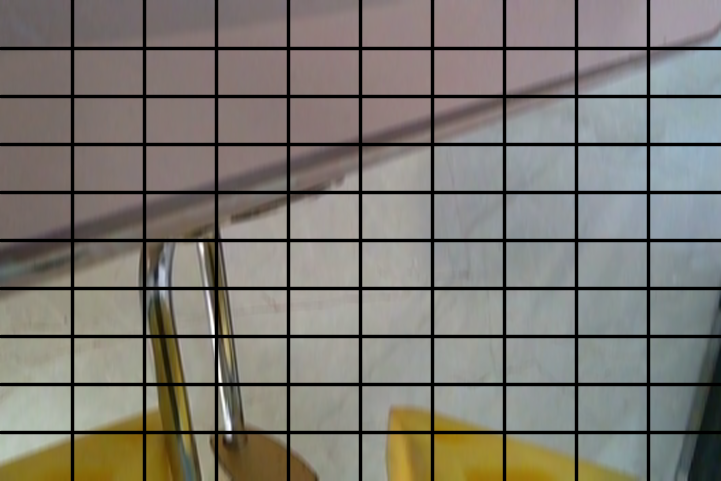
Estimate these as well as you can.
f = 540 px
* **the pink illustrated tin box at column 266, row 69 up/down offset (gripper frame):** up by 6.5 centimetres
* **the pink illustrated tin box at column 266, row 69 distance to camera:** 4.7 centimetres
